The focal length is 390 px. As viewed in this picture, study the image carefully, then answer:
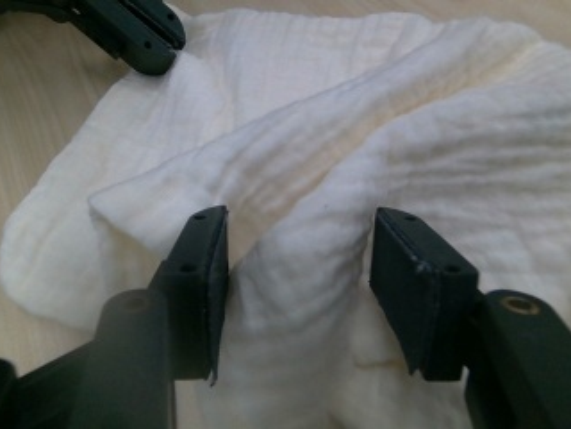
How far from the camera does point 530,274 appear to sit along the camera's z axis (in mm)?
96

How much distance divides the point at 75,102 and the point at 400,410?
18.5 centimetres

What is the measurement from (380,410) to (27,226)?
0.137 m

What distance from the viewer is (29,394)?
0.058 metres

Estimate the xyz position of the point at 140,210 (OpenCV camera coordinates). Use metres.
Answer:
(-0.047, -0.001, 0.124)

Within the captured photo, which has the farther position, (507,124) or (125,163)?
(125,163)

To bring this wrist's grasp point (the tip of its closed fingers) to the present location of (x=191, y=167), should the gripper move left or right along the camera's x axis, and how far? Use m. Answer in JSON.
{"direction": "left", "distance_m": 0.036}

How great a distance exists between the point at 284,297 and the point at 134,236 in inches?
2.14

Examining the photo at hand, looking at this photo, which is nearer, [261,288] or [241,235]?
[261,288]

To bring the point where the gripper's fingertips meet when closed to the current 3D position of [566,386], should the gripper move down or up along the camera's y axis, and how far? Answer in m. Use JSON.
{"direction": "down", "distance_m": 0.016}

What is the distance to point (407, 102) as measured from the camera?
12.9 centimetres

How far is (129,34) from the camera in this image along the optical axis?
0.149m

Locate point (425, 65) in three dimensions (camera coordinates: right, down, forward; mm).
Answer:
(45, -48, 128)

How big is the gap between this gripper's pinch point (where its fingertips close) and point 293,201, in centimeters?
1.7

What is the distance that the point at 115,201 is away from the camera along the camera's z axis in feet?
0.410

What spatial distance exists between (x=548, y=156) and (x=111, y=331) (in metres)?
0.115

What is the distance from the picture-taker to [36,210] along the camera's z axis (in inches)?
5.70

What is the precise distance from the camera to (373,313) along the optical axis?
0.097m

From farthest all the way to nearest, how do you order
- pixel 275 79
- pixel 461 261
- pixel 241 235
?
pixel 275 79 → pixel 241 235 → pixel 461 261

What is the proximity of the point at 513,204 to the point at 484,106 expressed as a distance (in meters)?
0.028

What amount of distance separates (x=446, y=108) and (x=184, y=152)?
0.088 meters

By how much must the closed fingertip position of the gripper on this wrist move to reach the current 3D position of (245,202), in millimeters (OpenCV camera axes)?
(-17, -10, 13)

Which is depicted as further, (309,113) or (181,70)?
(181,70)

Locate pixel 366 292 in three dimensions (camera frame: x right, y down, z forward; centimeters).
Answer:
(2.1, 2.0, 10.0)

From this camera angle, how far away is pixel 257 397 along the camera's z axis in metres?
0.090

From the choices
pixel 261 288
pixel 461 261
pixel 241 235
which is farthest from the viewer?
pixel 241 235

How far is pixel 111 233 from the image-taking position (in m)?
0.124
